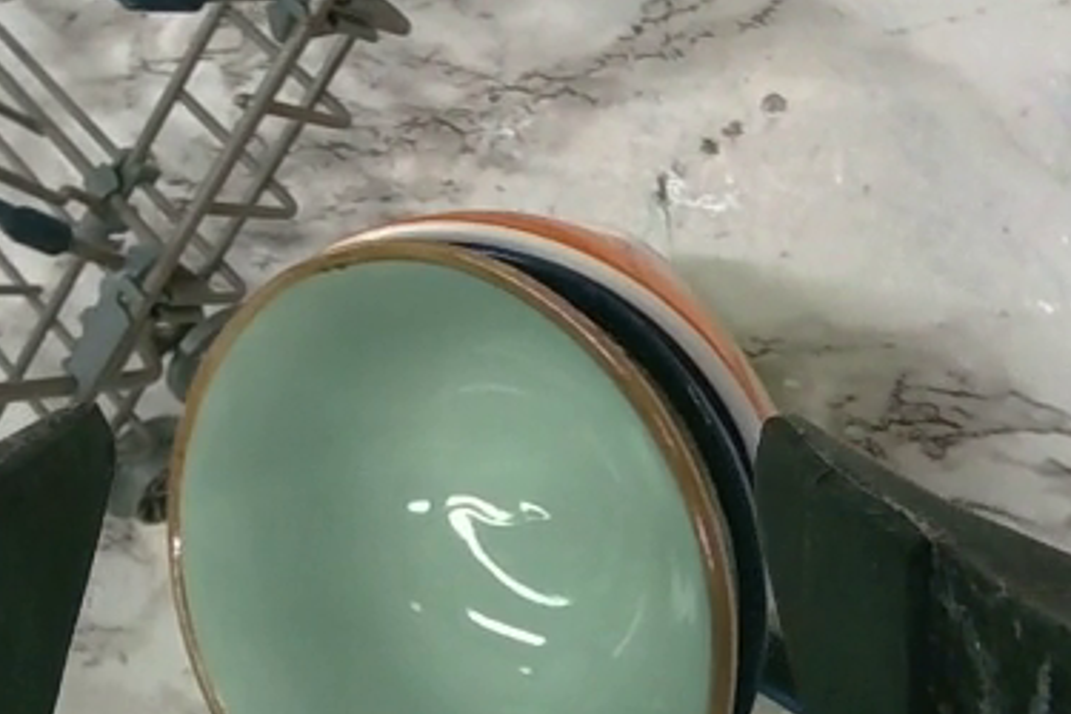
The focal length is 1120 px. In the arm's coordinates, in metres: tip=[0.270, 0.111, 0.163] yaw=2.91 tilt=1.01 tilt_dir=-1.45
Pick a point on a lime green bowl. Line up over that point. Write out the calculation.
Lime green bowl: at (449, 552)
Going straight down, the gripper lands at: (742, 397)
Offset right in the picture ≈ -0.040 m
Offset up in the picture ≈ -0.029 m
Picture right, in the arm's axes = (cos(yaw), sin(yaw)) = (cos(2.91), sin(2.91)) = (-0.973, 0.230)
Picture up, in the arm's axes = (-sin(yaw), cos(yaw)) = (-0.230, -0.973)
Move = offset right · picture right + offset up · picture up = -0.040 · (-0.973, 0.230) + (-0.029) · (-0.230, -0.973) = (0.046, 0.019) m
New position = tip + move = (0.270, 0.111) + (0.046, 0.019) = (0.316, 0.130) m
Length of the move = √(0.046² + 0.019²) = 0.050 m
Lined up before moving (within 0.02 m)? 0.050 ≥ 0.02, so no
